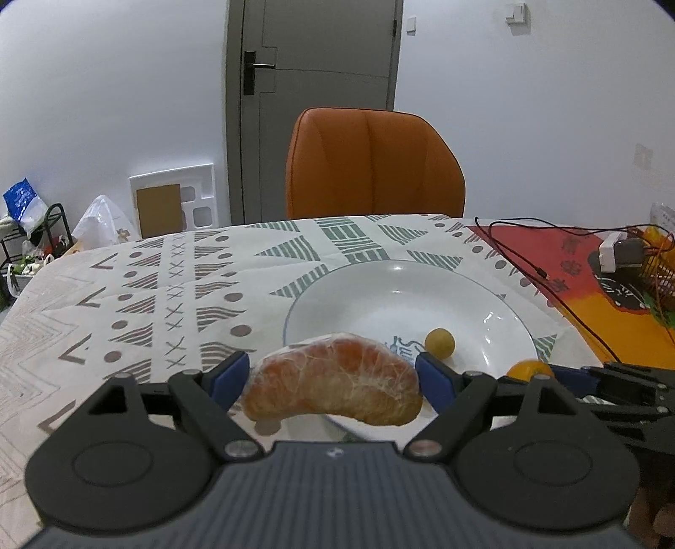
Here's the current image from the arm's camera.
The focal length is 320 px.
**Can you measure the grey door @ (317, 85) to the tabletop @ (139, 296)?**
about 57.9in

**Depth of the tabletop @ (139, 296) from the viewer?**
about 11.6in

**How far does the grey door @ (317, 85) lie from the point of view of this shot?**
about 53.5in

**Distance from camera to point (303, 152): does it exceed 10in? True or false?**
true

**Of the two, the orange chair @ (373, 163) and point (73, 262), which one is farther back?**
the orange chair @ (373, 163)

